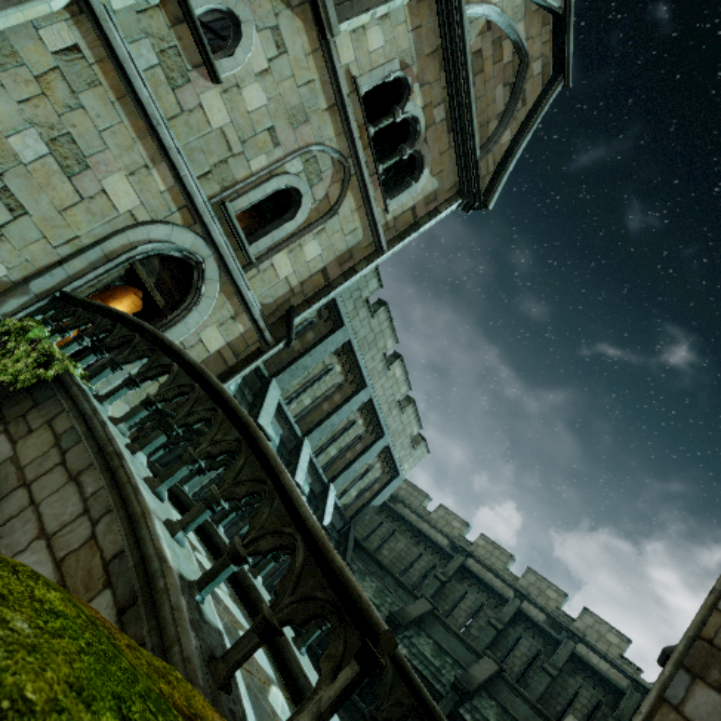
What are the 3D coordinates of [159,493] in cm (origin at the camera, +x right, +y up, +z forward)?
(-197, -132, 459)

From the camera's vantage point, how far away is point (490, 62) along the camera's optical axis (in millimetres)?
14777

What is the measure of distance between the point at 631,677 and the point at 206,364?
2117 centimetres

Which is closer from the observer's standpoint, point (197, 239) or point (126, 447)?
point (126, 447)

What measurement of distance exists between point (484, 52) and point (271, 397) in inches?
483

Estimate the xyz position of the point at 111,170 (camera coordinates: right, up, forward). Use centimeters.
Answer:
(-461, 347, 923)

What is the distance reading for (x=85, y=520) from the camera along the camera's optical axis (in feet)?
14.1

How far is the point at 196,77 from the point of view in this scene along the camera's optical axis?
32.3 ft

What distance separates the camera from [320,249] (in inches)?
516

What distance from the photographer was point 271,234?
12058 millimetres

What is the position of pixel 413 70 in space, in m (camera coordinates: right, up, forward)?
(1.42, 7.58, 13.10)

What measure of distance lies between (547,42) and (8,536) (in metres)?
18.6

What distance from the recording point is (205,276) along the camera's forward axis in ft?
36.0

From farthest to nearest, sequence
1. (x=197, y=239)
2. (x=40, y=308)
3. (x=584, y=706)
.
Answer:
(x=584, y=706), (x=197, y=239), (x=40, y=308)

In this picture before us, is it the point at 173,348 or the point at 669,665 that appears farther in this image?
the point at 173,348

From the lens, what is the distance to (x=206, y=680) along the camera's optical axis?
116 inches

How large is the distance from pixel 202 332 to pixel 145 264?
6.44 feet

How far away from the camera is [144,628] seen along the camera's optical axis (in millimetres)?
3227

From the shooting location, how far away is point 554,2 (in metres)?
14.7

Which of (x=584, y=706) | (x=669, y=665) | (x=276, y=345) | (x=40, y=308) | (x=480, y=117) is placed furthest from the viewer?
(x=584, y=706)

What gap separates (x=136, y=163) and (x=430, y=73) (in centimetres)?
838

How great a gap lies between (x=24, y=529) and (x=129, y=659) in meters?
4.17

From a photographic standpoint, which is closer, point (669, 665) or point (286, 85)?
point (669, 665)
